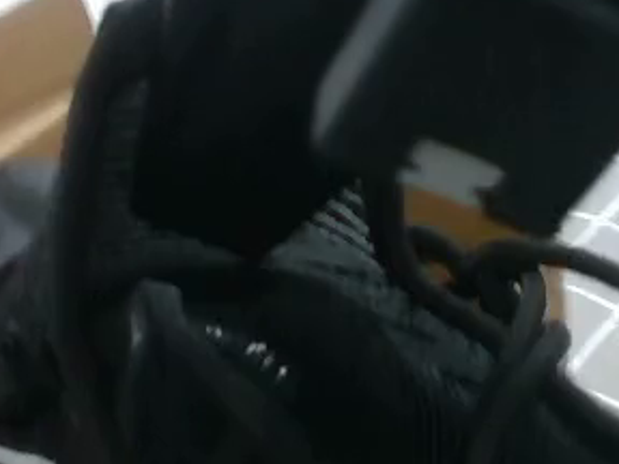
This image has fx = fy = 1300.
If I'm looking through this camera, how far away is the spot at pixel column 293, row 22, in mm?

158 millimeters

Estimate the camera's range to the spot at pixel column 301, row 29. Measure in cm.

15.9 centimeters

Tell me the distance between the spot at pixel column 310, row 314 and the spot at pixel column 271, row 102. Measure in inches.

1.5 inches

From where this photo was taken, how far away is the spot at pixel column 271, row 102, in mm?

168 millimeters

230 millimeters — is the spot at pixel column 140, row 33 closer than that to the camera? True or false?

true

